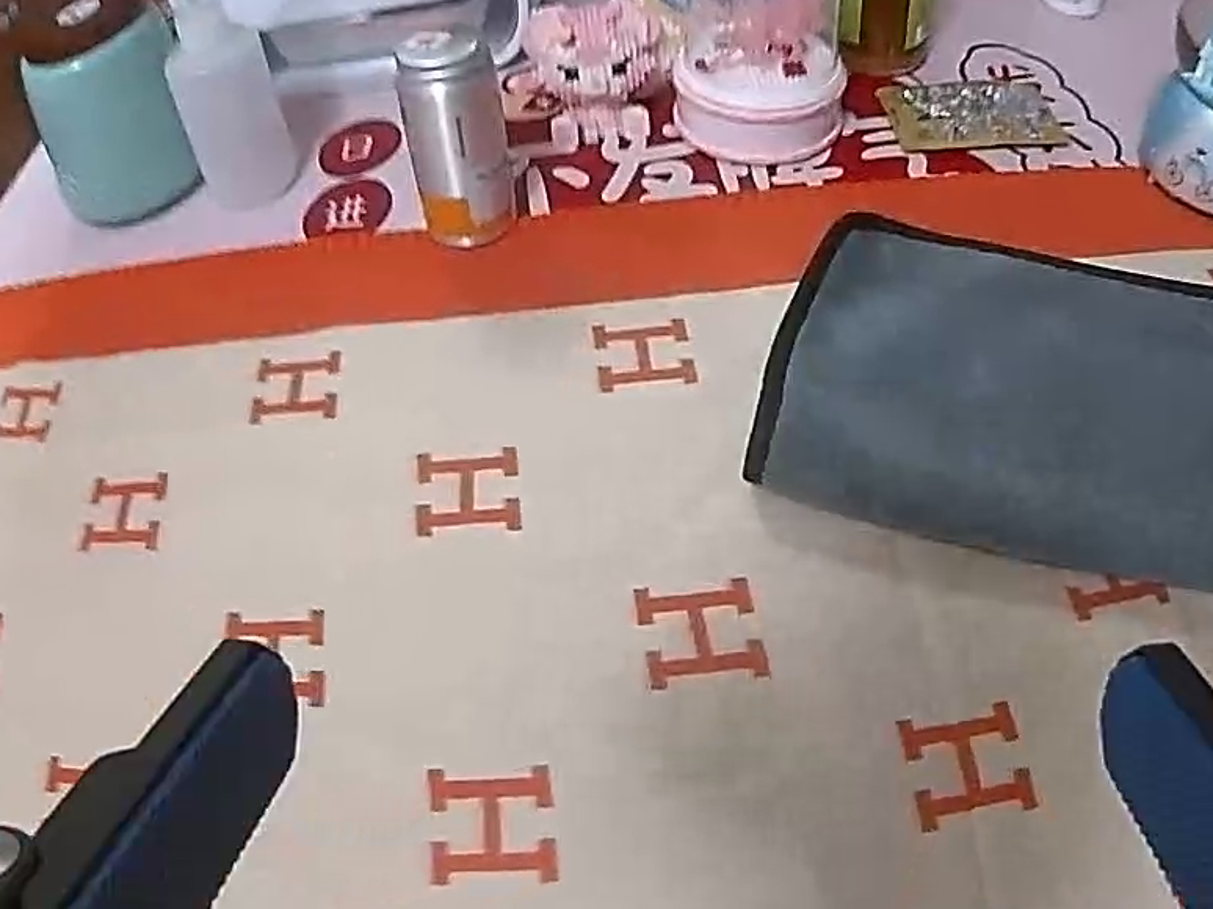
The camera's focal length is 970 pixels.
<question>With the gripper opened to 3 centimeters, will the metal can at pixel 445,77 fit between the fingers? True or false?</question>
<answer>false</answer>
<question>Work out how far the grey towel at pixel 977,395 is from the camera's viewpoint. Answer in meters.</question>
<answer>roughly 0.428 meters</answer>
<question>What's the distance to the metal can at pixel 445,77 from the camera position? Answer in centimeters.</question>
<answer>roughly 45.4 centimeters</answer>
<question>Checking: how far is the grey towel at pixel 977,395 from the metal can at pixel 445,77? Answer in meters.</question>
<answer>roughly 0.298 meters</answer>
